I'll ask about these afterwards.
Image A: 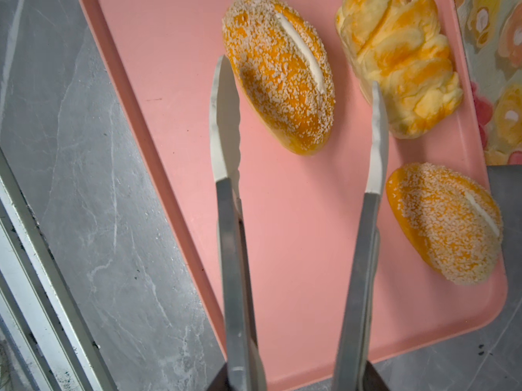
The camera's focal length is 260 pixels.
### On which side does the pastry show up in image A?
right

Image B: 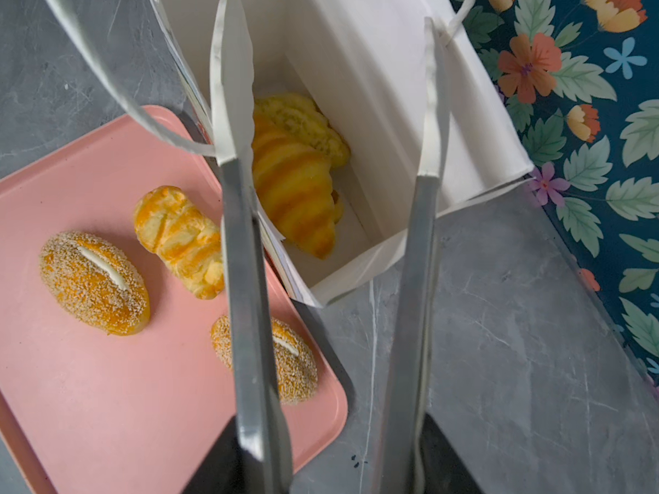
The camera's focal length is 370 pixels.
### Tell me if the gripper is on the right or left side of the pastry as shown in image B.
right

